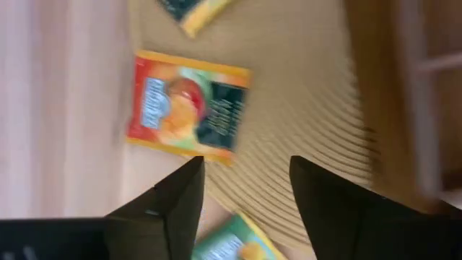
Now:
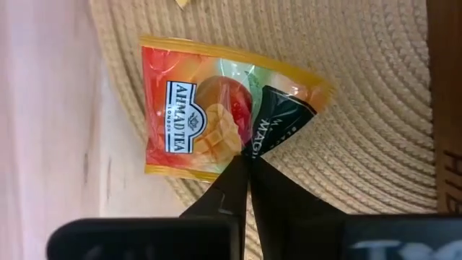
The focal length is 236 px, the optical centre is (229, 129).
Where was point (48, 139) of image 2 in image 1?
[89, 112]
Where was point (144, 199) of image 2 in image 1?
[156, 157]
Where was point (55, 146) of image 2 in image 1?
[94, 117]
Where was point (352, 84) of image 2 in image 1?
[301, 75]
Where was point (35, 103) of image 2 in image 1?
[81, 85]
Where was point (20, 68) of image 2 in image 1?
[74, 61]
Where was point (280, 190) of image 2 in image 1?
on the gripper
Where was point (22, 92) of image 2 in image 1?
[73, 78]
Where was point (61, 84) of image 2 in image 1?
[102, 72]
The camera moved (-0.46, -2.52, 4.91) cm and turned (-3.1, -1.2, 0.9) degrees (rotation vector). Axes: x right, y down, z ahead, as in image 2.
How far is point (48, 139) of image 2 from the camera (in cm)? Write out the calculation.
In image 1: (89, 112)
Lens distortion: small
Corrected for the turn = (89, 112) rotated by (3.1, 1.2, -0.9) degrees = (95, 102)
Parallax in x = 95 - 48 = 47 px
Pixels from centre = 95 - 229 = -134 px
Depth = (focal length × move right - pixels from centre × move ahead) / parallax = (236 × (-0.46) - (-134) × 4.91) / 47 = (-108.56 - (-657.94)) / 47 = 549.38 / 47 = 11.7 cm
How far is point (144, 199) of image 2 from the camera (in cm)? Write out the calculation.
In image 1: (156, 157)
Lens distortion: small
Corrected for the turn = (156, 157) rotated by (3.1, 1.2, -0.9) degrees = (162, 145)
Parallax in y = 145 - 199 = -54 px
Pixels from centre = 145 - 129 = 16 px
Depth = (focal length × move down - pixels from centre × move ahead) / parallax = (236 × (-2.52) - 16 × 4.91) / (-54) = (-594.72 - 78.56) / (-54) = -673.28 / (-54) = 12.5 cm
